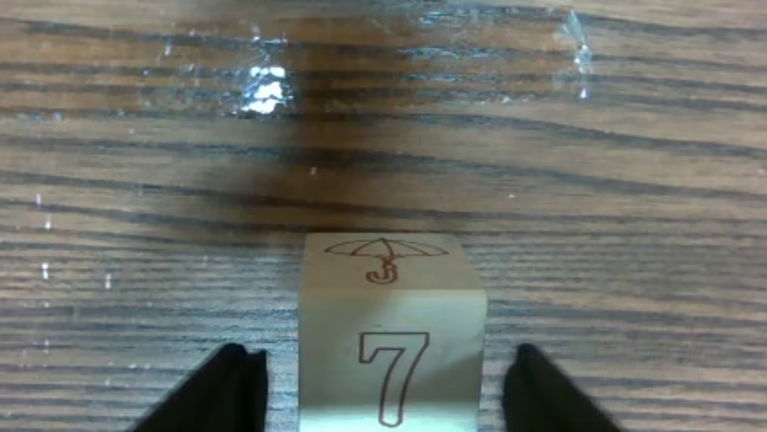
what in-plane offset gets the end effector aligned with the cube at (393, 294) in the wrist cam view
Right 0.5 centimeters / up 1.5 centimeters
